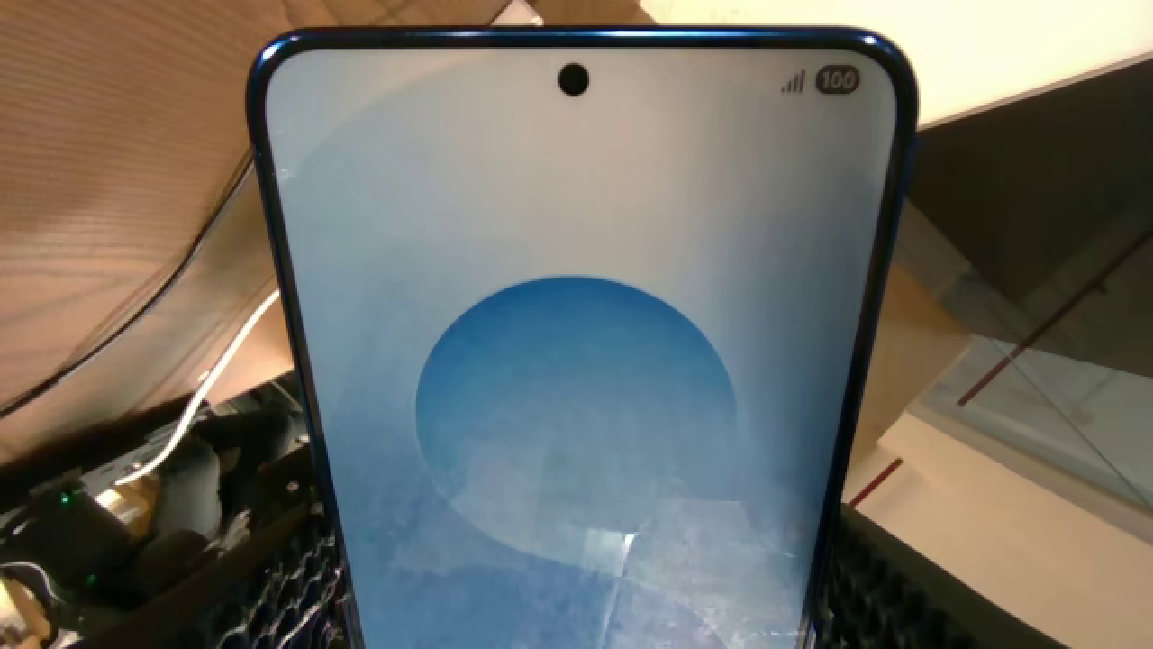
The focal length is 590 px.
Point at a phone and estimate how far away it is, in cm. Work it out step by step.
Pixel: (582, 206)
Edges: (292, 338), (871, 338)
Apparent span = 871 − 292 = 579 px
Actual span ≈ 7.6 cm
Depth = focal length × actual span / apparent span = 590 × 7.6 / 579 = 7.7 cm
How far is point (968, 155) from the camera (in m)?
0.746
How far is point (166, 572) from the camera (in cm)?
42.9
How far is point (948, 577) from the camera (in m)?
0.068
